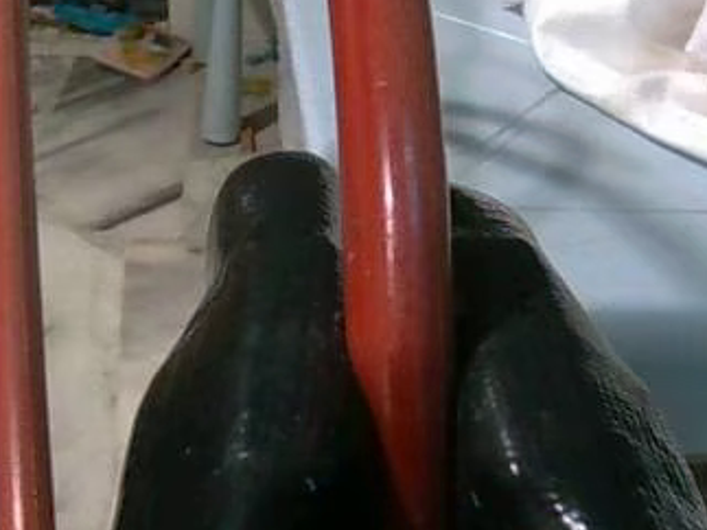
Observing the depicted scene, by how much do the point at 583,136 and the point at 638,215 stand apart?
0.042m

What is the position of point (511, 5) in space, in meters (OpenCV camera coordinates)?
(0.061, -0.100, 0.338)

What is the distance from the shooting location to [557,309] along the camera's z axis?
0.065 metres

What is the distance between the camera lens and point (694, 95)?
24.5cm

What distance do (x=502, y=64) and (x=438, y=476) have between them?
24.2cm

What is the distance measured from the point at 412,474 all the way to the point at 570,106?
217mm

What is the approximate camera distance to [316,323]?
0.203 ft

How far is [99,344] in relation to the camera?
1212 millimetres

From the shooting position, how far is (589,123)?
250mm

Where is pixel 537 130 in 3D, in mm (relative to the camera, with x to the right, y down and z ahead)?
(50, -37, 245)

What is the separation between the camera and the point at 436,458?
2.39 inches

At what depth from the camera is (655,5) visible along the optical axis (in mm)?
265

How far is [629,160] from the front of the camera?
0.232 meters

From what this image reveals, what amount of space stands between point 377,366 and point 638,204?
0.553 feet

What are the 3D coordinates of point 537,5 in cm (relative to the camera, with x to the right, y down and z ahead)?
(6.4, -9.0, 30.2)

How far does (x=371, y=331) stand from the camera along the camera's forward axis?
0.198 ft
